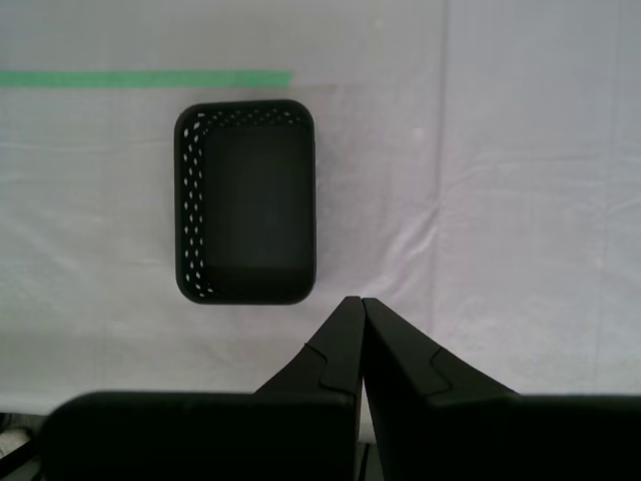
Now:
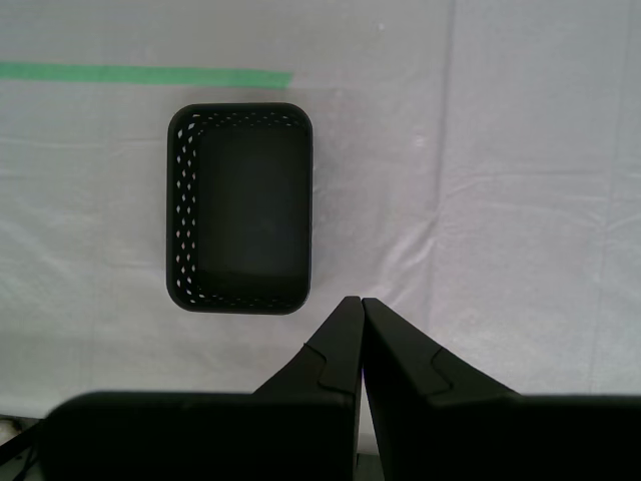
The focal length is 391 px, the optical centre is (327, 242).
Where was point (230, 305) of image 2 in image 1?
[238, 298]
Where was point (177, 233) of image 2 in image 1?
[185, 230]
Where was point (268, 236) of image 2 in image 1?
[274, 231]
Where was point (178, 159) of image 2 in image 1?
[185, 158]
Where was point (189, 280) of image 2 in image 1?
[198, 275]
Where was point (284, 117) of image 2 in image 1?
[287, 114]
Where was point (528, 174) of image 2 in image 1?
[527, 163]
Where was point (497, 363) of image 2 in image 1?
[503, 350]
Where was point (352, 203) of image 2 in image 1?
[355, 197]
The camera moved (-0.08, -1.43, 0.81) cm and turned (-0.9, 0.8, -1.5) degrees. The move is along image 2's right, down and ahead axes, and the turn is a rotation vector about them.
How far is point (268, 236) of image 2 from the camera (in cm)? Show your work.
Match in image 1: (274, 231)
Lens distortion: small
With the camera's turn undone = (274, 231) rotated by (0.9, -0.8, 1.5) degrees = (269, 223)
Parallax in y = 223 - 236 = -13 px
Pixels from centre = 223 - 242 = -19 px
Depth = (focal length * move down - pixels from centre * move ahead) / parallax = (391 * (-1.43) - (-19) * 0.81) / (-13) = (-559.13 - (-15.39)) / (-13) = -543.74 / (-13) = 41.8 cm
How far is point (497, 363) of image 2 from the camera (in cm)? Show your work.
Match in image 1: (503, 350)
Lens distortion: small
With the camera's turn undone = (503, 350) rotated by (0.9, -0.8, 1.5) degrees = (493, 347)
Parallax in y = 347 - 363 = -16 px
Pixels from centre = 347 - 242 = 105 px
Depth = (focal length * move down - pixels from centre * move ahead) / parallax = (391 * (-1.43) - 105 * 0.81) / (-16) = (-559.13 - 85.05) / (-16) = -644.18 / (-16) = 40.3 cm
